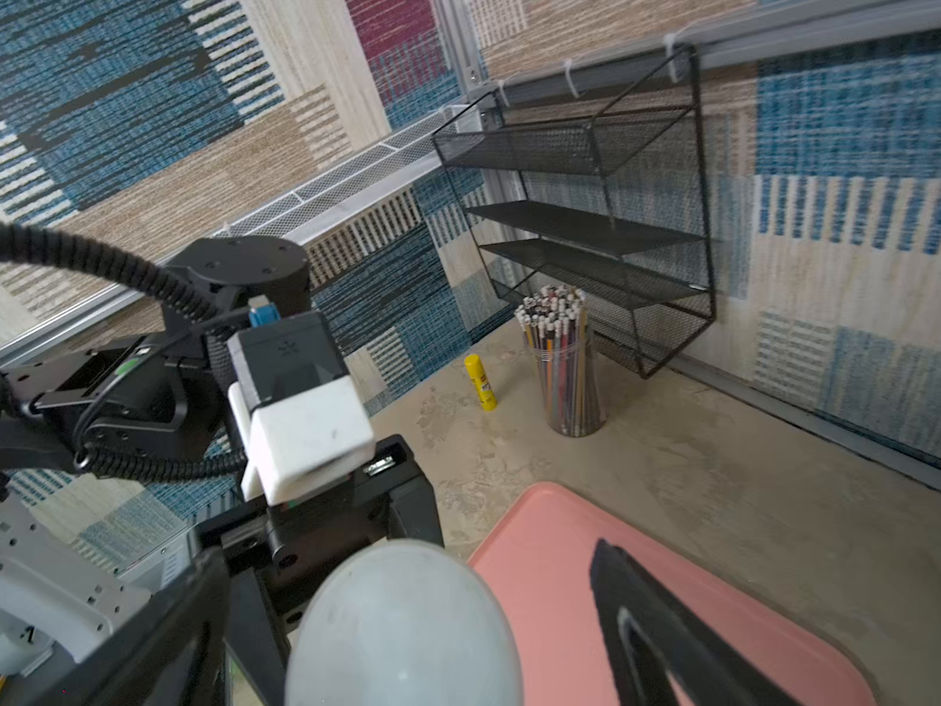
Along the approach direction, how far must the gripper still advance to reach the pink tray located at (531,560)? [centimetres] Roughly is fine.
24

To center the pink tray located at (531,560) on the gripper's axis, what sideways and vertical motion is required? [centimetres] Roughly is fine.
right: 13 / down: 32

